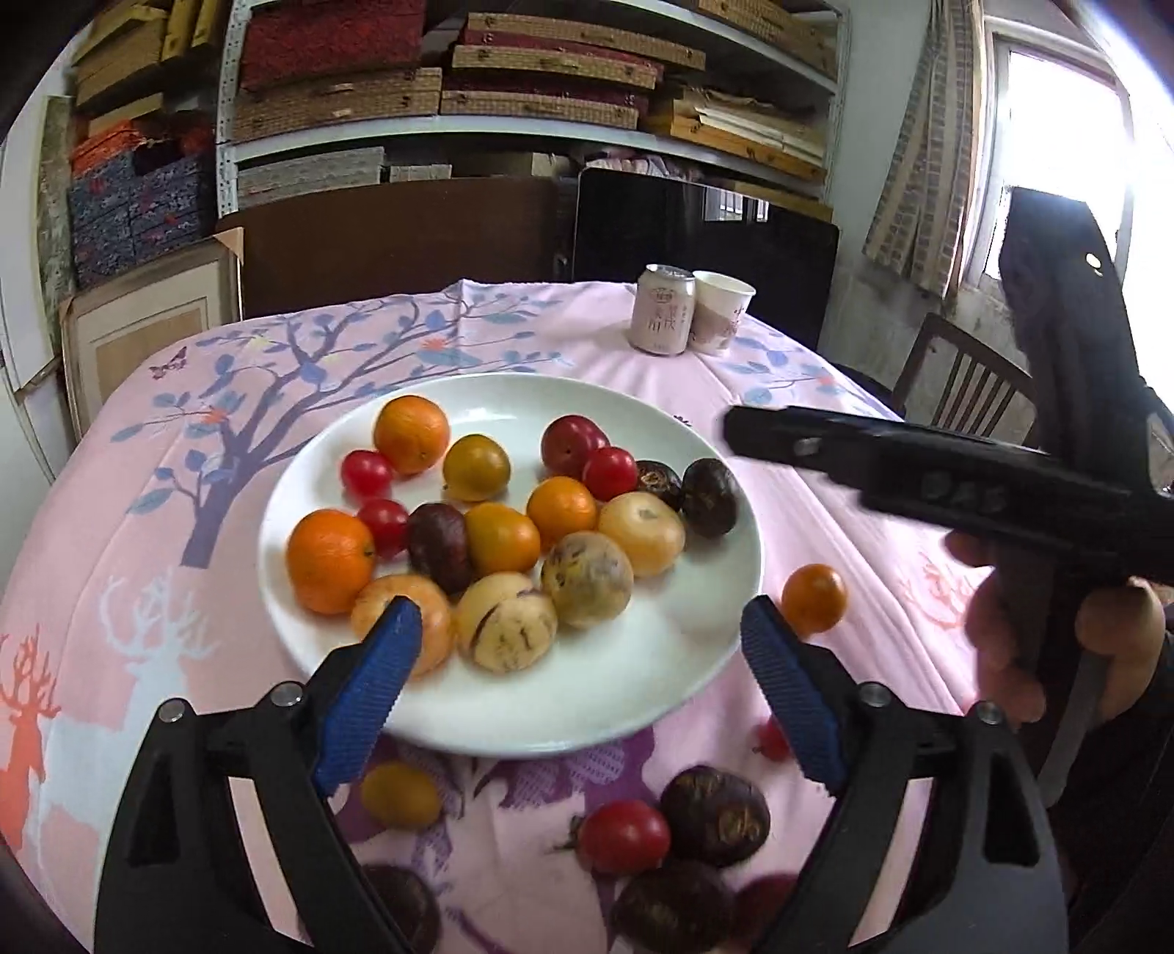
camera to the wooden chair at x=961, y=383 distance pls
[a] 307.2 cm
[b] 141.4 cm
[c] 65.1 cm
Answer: c
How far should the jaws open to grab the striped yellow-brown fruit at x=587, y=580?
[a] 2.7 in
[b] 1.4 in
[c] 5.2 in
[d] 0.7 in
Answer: b
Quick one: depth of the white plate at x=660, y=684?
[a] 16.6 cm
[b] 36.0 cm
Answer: a
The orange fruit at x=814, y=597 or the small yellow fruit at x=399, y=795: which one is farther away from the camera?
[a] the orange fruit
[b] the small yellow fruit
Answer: a
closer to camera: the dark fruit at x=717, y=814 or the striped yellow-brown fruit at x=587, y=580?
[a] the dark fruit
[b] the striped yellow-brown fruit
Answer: a
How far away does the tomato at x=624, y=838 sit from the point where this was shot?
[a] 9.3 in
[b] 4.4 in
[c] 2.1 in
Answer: b
